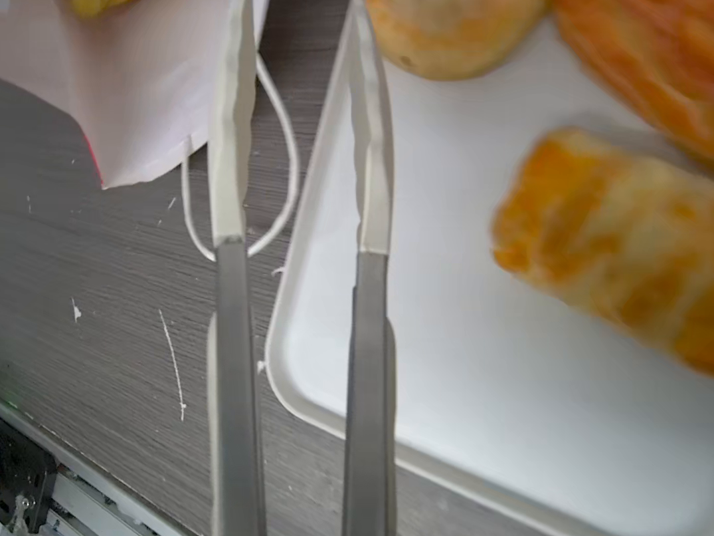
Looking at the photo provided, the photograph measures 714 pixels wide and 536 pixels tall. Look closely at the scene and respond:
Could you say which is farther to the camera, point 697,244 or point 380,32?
point 380,32

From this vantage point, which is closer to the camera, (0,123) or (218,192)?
(218,192)

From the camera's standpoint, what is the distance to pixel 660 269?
0.17 metres

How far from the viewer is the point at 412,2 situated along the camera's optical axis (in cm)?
23.8

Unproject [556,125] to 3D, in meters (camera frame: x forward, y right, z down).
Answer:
(0.235, 0.094, -0.062)

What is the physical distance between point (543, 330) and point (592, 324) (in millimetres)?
20

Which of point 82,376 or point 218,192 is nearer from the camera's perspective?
point 218,192

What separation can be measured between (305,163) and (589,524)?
0.23 metres

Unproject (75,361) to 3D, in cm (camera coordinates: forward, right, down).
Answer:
(34.3, -23.6, 7.3)

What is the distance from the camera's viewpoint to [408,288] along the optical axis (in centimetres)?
24.8

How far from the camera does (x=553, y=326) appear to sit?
0.721 feet

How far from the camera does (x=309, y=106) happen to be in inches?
11.53

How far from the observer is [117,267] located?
0.34 meters

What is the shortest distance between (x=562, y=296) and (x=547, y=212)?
32 millimetres

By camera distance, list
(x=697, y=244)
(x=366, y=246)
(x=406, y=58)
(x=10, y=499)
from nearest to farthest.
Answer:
(x=366, y=246) → (x=697, y=244) → (x=406, y=58) → (x=10, y=499)

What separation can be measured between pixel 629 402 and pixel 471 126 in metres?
0.14

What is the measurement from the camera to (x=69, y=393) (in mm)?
341

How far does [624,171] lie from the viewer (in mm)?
177

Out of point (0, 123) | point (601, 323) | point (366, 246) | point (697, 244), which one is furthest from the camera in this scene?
point (0, 123)

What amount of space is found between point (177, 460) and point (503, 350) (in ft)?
0.74

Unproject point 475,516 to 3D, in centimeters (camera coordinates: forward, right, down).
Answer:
(21.8, 5.8, 11.5)

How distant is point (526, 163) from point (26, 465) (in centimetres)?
41.7

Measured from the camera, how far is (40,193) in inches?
15.45
